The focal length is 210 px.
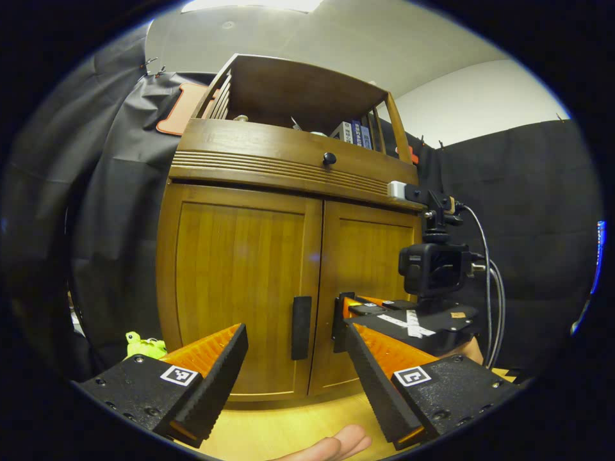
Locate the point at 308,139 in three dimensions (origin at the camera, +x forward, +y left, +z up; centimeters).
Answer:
(36.9, -0.4, 20.4)

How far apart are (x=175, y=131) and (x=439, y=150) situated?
152.8 cm

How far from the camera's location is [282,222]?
32.9 centimetres

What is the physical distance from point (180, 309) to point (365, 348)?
0.926 feet

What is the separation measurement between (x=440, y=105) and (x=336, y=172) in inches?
77.88

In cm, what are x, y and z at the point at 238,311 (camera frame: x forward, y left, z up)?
(28.8, 10.8, -14.6)

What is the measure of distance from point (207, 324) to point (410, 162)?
2.057 ft

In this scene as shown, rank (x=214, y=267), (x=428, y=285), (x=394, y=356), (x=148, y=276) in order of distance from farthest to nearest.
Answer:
(x=148, y=276)
(x=214, y=267)
(x=428, y=285)
(x=394, y=356)

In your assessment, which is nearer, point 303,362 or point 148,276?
point 303,362

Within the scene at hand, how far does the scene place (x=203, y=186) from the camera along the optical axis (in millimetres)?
285

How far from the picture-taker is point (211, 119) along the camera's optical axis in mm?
304

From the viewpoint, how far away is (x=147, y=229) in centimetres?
50.7

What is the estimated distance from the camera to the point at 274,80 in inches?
21.02

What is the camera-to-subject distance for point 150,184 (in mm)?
505

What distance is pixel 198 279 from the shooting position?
271mm

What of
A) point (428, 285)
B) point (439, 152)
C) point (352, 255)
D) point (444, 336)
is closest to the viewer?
point (444, 336)

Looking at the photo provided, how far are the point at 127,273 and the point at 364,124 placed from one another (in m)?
1.074

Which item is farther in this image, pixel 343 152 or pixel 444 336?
pixel 343 152

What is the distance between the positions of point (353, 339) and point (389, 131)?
1093 millimetres

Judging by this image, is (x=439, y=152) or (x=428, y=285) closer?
(x=428, y=285)

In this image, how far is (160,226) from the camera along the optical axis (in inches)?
9.97

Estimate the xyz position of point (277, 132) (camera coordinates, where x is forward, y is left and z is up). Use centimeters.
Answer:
(34.9, 5.5, 21.3)

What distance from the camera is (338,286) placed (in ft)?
1.159
